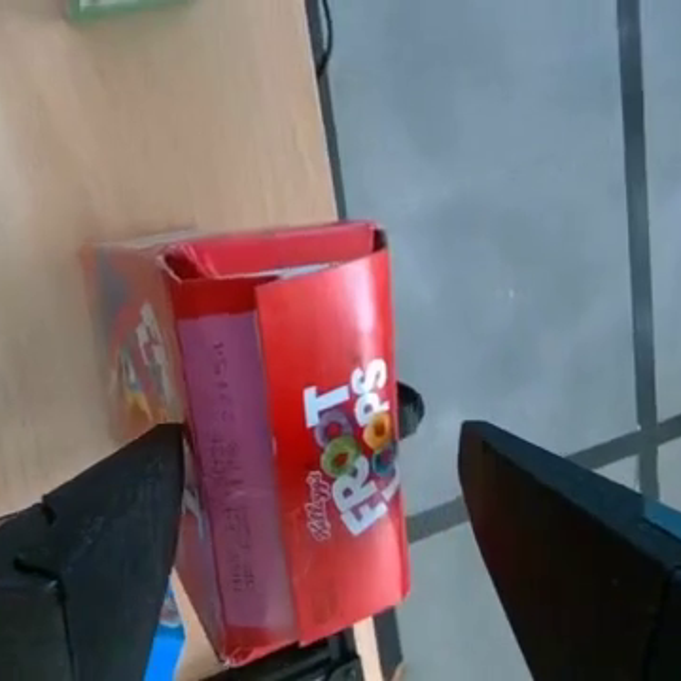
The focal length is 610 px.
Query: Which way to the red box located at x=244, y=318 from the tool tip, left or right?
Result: Left
